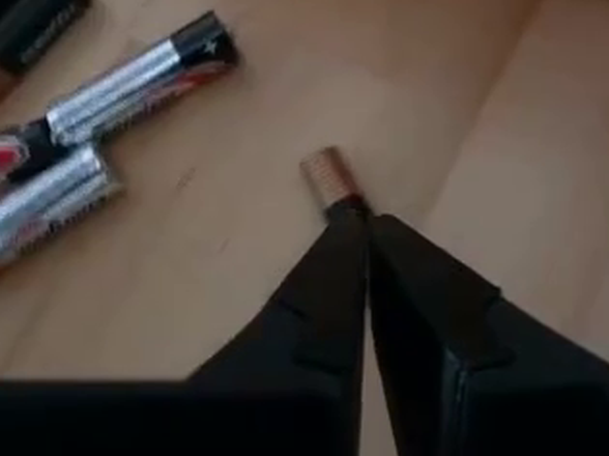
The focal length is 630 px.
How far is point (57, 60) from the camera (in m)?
0.171
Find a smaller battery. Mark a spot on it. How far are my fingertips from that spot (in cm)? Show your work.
Where the fingertips would meet: at (355, 246), depth ≈ 11.0 cm
Smaller battery: at (8, 228), depth ≈ 14.4 cm
Ahead = object depth − fingertip depth = 14.4 − 11.0 = 3.4 cm
Right of the fingertips ≈ -7.7 cm
Down from the fingertips ≈ 0.2 cm
Distance = √(ahead² + right² + down²) = √(3.4² + (-7.7)² + 0.2²) = 8.4 cm
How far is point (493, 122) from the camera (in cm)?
14.2
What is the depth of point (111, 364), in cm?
14.0
